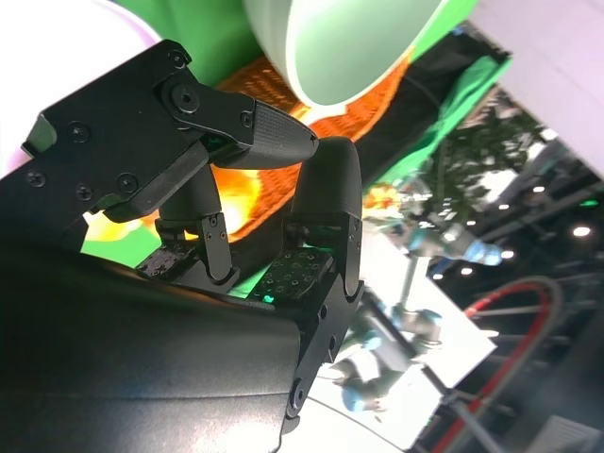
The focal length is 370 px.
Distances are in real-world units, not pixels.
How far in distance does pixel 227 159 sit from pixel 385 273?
208.1 centimetres

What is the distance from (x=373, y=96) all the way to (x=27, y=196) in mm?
496

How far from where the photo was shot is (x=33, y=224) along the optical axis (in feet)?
0.182

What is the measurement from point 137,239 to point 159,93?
40.5 centimetres

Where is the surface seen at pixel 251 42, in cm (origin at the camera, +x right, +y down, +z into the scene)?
(-5.6, -18.1, 35.9)

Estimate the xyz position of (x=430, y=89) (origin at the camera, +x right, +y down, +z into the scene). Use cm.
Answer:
(36.8, -41.1, 109.1)

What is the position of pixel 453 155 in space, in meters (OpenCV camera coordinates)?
(1.705, -0.830, 4.278)

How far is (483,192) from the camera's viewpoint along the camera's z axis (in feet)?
14.264

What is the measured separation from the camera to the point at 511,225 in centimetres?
542.7

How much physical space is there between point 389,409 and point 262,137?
192.5 centimetres

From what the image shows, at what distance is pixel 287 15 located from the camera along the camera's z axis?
0.727ft

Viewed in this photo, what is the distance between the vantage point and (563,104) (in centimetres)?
215.5

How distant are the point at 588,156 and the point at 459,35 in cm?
173.9

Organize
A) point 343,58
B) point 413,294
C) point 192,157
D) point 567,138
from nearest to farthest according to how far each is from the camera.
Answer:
point 192,157, point 343,58, point 413,294, point 567,138

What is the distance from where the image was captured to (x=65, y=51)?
0.702 ft

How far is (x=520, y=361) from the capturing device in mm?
3910

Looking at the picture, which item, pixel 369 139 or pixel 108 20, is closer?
pixel 108 20

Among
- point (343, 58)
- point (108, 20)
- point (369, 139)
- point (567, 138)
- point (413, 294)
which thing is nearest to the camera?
point (108, 20)

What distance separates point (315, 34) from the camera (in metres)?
0.345

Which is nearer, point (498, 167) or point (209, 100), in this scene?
point (209, 100)

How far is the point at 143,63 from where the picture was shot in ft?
0.236

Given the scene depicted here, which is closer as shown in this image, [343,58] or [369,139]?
[343,58]

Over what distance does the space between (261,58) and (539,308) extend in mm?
5354
